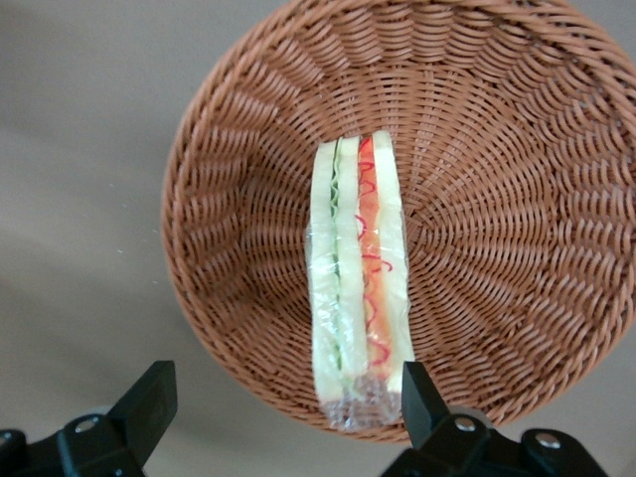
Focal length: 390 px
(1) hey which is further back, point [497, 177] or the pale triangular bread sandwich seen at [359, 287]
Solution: point [497, 177]
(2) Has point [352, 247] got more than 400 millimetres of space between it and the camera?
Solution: no
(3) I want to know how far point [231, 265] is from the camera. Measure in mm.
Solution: 279 millimetres
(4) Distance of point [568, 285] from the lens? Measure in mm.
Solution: 256 millimetres
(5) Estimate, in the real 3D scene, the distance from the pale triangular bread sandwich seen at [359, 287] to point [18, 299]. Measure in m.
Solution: 0.308 metres
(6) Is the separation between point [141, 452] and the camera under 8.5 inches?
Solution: yes
